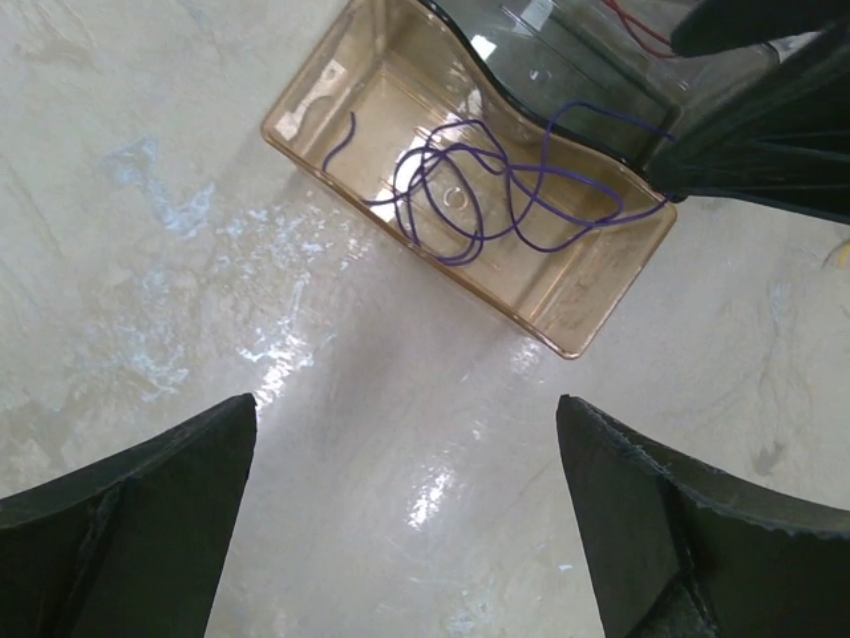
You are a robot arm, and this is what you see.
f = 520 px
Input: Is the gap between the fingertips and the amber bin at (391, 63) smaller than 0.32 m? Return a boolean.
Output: true
